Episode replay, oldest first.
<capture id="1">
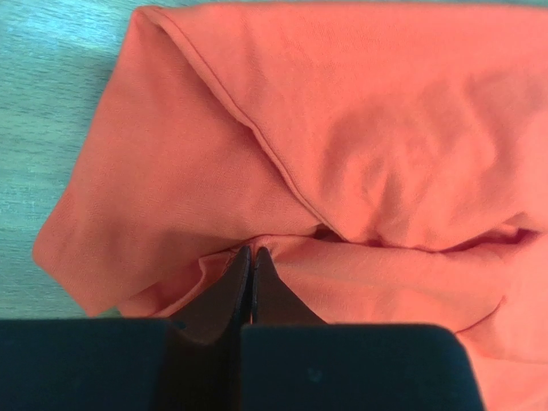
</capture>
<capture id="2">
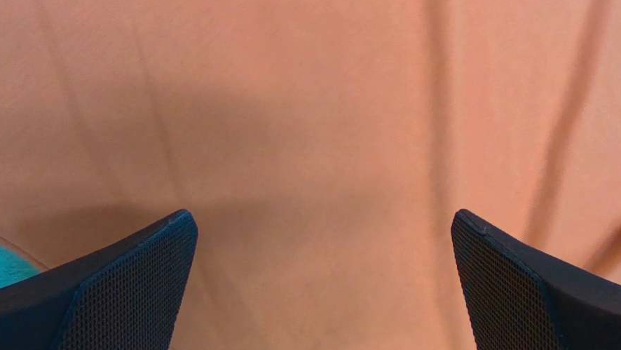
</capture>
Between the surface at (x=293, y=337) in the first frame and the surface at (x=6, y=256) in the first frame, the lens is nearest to the surface at (x=293, y=337) in the first frame.
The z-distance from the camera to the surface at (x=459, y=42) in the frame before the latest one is 15 cm.
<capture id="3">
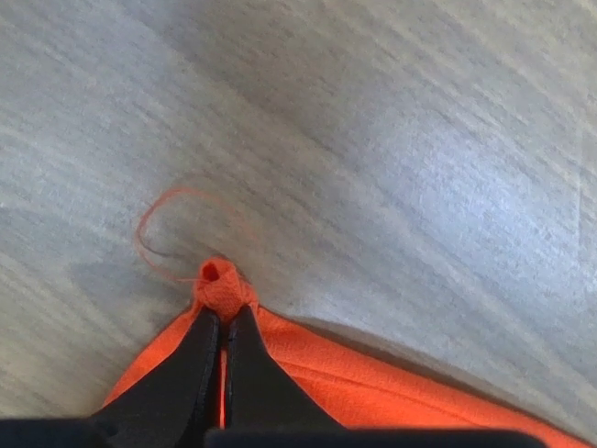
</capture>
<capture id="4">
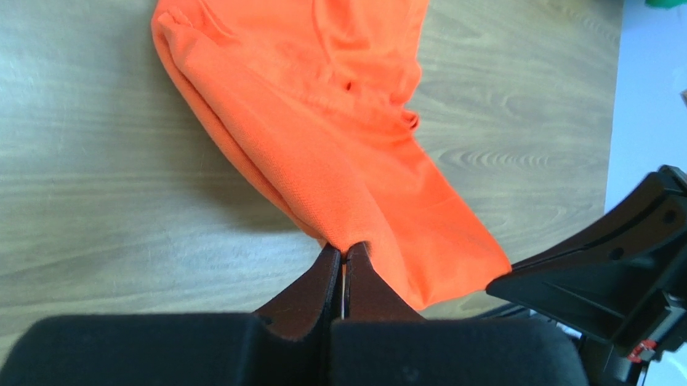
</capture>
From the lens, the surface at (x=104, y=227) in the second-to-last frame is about 15 cm away.
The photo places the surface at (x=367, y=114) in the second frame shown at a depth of 22 cm.
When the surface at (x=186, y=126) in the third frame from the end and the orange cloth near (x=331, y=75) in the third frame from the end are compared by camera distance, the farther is the orange cloth near (x=331, y=75) in the third frame from the end.
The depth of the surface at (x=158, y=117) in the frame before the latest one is 14 cm.
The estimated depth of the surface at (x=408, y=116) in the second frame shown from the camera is 23 cm.
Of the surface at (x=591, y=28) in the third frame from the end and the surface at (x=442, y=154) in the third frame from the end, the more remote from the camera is the surface at (x=591, y=28) in the third frame from the end.
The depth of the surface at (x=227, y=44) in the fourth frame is 26 cm.
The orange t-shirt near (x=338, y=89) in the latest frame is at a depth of 31 cm.
